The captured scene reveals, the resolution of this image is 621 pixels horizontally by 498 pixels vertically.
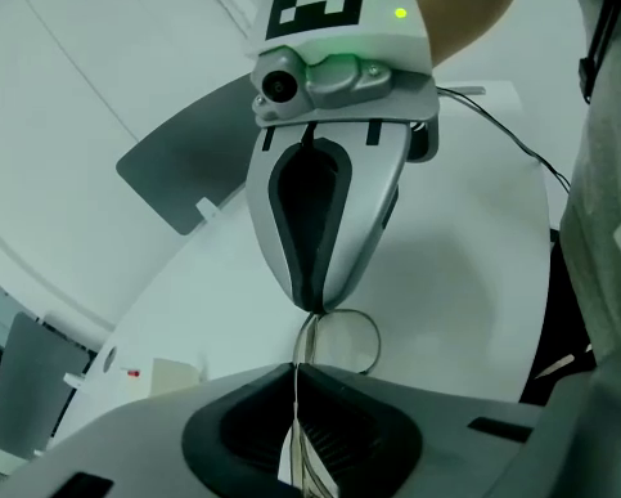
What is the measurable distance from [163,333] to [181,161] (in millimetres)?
387

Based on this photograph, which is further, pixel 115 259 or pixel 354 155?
pixel 115 259

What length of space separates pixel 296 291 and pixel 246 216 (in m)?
0.313

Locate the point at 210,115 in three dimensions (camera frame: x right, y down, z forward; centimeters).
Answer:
(-23.9, -34.0, 40.3)

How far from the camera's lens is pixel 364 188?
8.8 cm

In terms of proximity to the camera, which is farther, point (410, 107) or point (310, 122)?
point (310, 122)

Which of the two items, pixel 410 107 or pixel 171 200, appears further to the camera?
pixel 171 200

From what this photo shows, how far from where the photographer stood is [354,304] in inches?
6.04

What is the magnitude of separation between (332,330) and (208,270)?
243mm

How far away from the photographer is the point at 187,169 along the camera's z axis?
40.7 cm

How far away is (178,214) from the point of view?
420 mm

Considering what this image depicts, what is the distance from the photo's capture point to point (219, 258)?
0.310 meters

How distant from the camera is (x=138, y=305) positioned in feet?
1.198

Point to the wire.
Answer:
(296,387)

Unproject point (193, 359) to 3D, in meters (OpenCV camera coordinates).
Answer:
(-0.133, 0.125, 0.177)

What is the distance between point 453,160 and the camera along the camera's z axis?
22.8cm

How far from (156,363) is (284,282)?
0.462ft

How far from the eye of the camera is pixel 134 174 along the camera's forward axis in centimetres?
32.6
